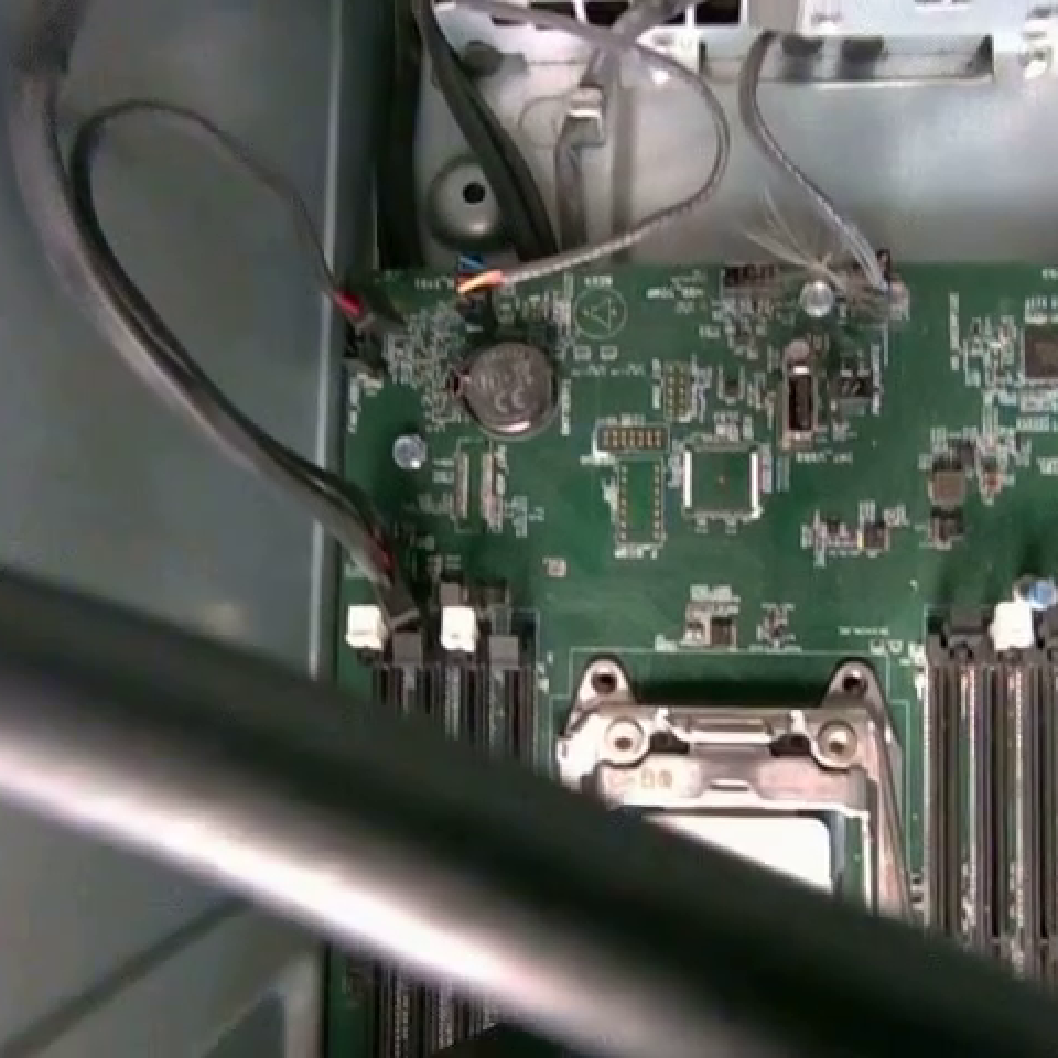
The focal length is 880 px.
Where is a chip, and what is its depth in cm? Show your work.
Position in the image: (1045, 340)
Edges: (1049, 325), (1049, 380)
Size in pixels = 380 - 325 = 55 px
Real size ≈ 1.2 cm
Distance = focal length × real size / size in pixels = 880 × 1.2 / 55 = 19.2 cm
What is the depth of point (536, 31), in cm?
21.2
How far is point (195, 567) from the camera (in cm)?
14.8
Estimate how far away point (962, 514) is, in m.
0.193
